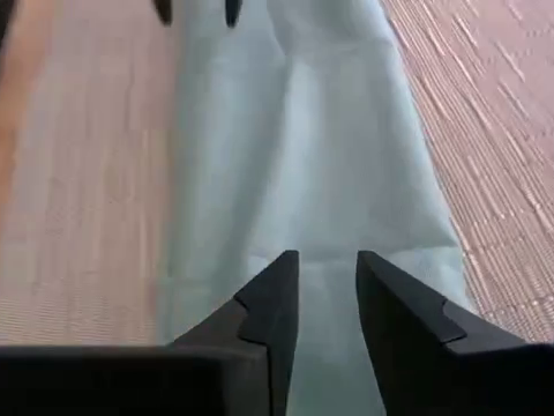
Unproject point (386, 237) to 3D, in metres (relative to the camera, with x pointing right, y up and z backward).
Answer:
(0.044, -0.012, -0.148)

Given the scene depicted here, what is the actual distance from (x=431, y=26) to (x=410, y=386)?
209 mm

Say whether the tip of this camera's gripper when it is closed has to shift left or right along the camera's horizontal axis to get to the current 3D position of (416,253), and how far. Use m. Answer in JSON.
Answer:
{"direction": "right", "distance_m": 0.036}

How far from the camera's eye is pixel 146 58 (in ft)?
0.755

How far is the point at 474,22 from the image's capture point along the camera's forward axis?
0.675 feet

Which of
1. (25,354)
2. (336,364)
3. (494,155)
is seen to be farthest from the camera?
(494,155)

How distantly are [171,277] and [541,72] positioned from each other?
0.670 feet

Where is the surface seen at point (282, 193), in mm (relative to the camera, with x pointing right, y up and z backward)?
(3, 6, -166)

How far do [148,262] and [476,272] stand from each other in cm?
13.1

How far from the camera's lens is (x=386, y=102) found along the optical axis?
0.606ft

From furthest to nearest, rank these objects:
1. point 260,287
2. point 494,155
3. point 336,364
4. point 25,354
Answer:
1. point 494,155
2. point 336,364
3. point 260,287
4. point 25,354

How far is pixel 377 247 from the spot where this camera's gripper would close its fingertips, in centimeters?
4.4

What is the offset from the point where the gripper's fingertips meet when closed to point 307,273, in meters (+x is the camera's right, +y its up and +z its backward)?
(-0.007, -0.006, -0.037)

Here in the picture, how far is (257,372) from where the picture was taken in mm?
54

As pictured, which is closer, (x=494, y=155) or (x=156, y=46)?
(x=494, y=155)

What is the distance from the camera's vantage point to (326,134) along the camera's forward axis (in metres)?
0.180

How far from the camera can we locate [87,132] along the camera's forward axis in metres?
0.205

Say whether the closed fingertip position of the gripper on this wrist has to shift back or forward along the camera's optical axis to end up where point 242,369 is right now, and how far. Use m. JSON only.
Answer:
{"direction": "back", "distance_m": 0.062}

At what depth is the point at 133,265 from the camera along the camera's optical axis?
6.31 inches

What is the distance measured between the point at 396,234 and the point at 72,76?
8.23 inches

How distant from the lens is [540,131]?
0.163m

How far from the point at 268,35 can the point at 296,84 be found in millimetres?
48

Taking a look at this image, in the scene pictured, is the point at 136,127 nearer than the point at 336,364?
No

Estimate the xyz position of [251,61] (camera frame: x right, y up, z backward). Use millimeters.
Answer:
(-14, 83, -215)

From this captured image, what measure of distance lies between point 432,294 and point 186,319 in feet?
0.326

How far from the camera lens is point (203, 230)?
16.3 cm
